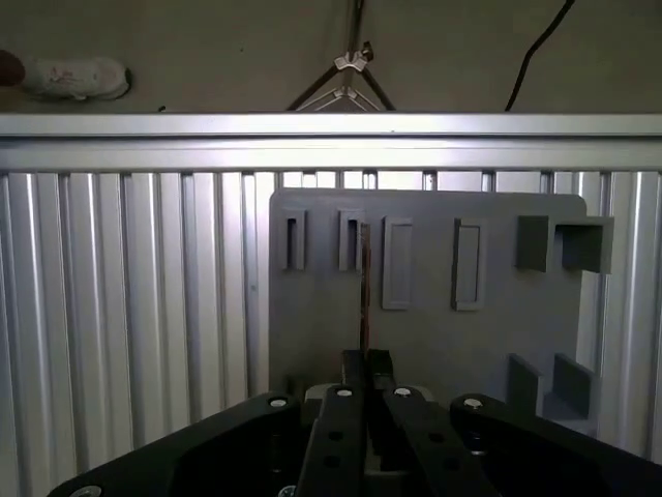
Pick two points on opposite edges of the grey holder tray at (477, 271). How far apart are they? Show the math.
Actual span ≈ 20.5 cm
Edge pixels: (270, 285), (577, 313)
Span in pixels = sqrt((577 - 270)^2 + (313 - 285)^2) = 308 px
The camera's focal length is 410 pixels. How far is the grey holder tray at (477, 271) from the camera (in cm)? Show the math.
Distance from the camera = focal length * actual span / span in pixels = 410 * 20.5 / 308 = 27.3 cm
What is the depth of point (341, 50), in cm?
99.4
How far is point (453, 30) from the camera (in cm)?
100.6
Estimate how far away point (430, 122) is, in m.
0.265
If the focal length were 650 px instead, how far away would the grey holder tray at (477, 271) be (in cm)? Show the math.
Distance from the camera = focal length * actual span / span in pixels = 650 * 20.5 / 308 = 43.3 cm
